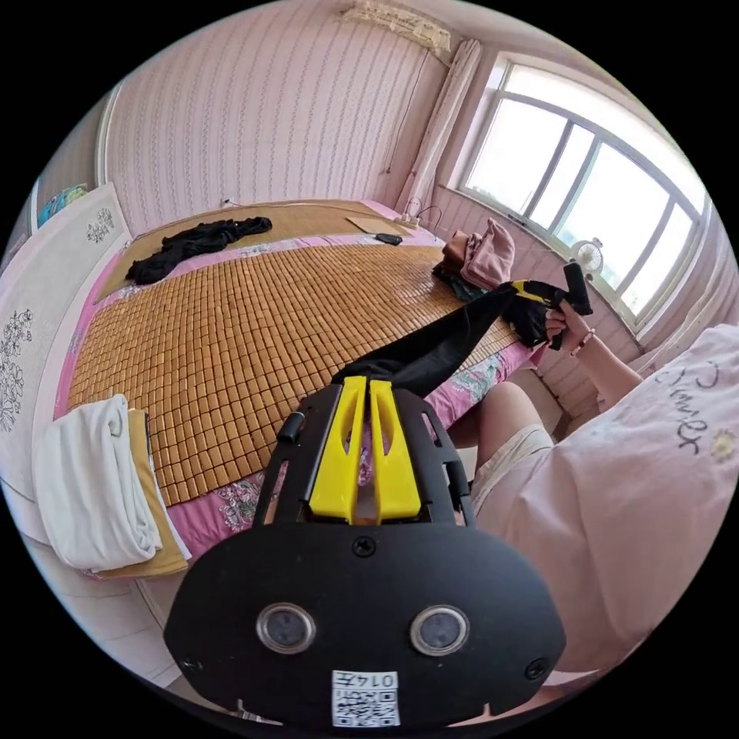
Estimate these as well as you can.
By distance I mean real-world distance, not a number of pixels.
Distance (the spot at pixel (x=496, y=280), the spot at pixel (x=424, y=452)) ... 1.02 m
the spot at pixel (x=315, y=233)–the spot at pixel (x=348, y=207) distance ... 0.79 m
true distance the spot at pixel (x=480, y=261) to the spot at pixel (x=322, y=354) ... 0.80 m
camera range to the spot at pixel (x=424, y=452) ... 0.08 m
